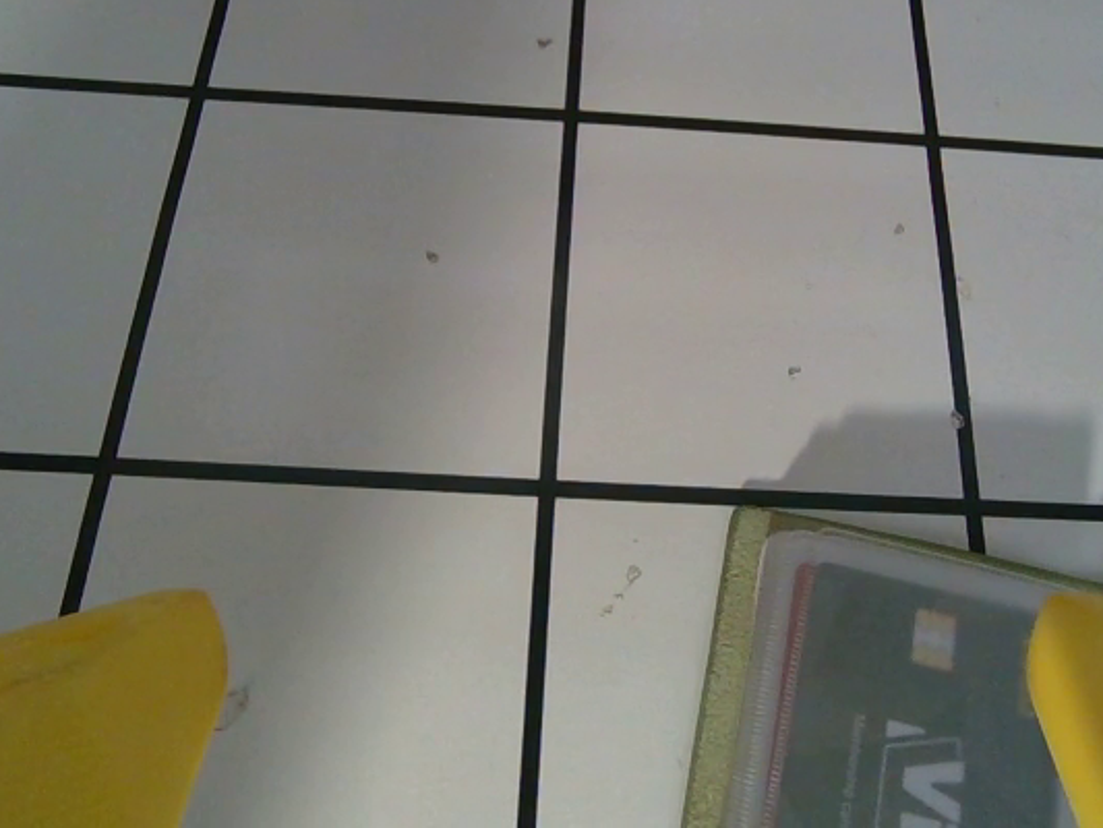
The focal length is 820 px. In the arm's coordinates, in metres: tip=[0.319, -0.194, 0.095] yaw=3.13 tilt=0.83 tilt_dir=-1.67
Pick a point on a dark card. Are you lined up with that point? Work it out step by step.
Dark card: at (907, 704)
Going straight down, the gripper lands at: (582, 641)
Gap right in the image ≈ 0.069 m
Gap up in the image ≈ -0.012 m
Image right, in the arm's axes = (cos(yaw), sin(yaw)) = (cos(3.13), sin(3.13)) = (-1.000, 0.012)
Image up, in the arm's axes = (-sin(yaw), cos(yaw)) = (-0.012, -1.000)
Move = gap right · image right + gap up · image up = 0.069 · (-1.000, 0.012) + (-0.012) · (-0.012, -1.000) = (-0.069, 0.013) m
Goal = tip + move = (0.319, -0.194) + (-0.069, 0.013) = (0.250, -0.181) m
Distance to move = √((-0.069)² + 0.013²) = 0.070 m
Lined up (within 0.02 m)? 0.070 ≥ 0.02, so no
